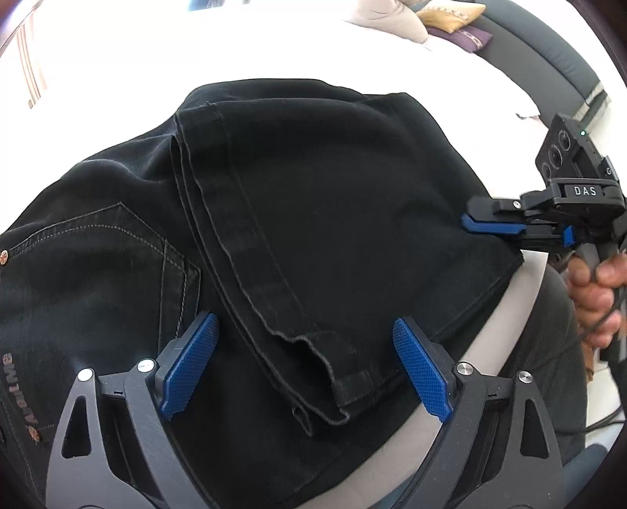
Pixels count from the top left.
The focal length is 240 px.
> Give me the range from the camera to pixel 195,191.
about 10.6 cm
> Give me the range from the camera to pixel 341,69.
about 30.0 cm
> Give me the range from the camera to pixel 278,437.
about 9.4 cm
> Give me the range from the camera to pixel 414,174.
about 15.8 cm
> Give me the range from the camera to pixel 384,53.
about 42.5 cm
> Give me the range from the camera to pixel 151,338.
about 10.0 cm
